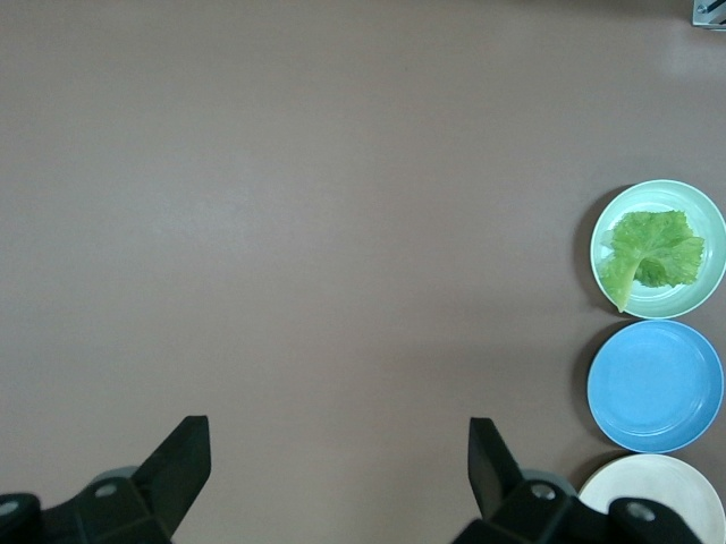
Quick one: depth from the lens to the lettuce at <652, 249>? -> approximately 63cm
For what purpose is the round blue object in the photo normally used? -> Holding or serving food.
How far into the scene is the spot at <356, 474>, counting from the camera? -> approximately 66cm
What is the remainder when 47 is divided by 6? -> The remainder is 5.
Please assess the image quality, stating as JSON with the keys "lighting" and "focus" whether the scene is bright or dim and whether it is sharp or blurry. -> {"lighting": "bright", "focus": "sharp"}
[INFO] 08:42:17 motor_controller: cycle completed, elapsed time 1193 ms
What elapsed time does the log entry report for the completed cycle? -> 1193 ms
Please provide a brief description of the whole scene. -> The photo shows a plain greyish-beige surface viewed from above, with three round plates in mint, blue and off-white lined up along the right side. A piece of green lettuce rests on the mint plate. Two black gripper fingers are visible at the bottom edge, and the rest of the surface is largely empty.
